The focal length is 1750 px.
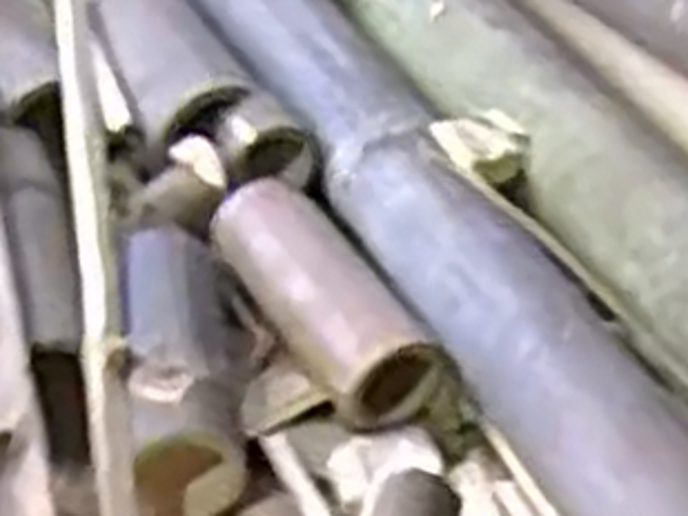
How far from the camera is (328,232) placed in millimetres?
880

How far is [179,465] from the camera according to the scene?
78.0 centimetres

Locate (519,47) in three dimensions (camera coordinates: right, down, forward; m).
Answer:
(0.092, -0.110, 0.914)

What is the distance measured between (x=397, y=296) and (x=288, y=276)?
5.4 cm

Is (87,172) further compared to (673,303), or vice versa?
(87,172)

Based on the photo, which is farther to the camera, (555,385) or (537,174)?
(537,174)

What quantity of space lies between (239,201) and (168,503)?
0.587 ft

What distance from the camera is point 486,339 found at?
77.7 centimetres

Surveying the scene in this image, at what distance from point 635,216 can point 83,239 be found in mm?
265

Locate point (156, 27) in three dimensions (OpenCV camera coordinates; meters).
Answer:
(-0.102, -0.127, 0.975)

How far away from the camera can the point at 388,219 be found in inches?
33.71

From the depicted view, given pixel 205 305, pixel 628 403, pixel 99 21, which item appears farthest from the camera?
pixel 99 21

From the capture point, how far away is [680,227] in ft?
2.657

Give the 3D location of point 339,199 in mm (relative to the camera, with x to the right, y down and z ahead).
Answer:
(-2, -30, 888)

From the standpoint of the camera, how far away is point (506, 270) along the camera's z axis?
2.611 ft

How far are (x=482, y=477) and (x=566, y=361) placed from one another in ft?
0.240

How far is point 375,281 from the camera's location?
851 mm

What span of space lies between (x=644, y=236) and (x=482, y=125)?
0.117 m

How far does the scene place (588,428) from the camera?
731 mm

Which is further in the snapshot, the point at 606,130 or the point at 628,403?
the point at 606,130

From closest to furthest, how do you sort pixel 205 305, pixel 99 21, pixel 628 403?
pixel 628 403 → pixel 205 305 → pixel 99 21

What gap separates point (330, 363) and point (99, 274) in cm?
12.1

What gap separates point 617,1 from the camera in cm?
86.5
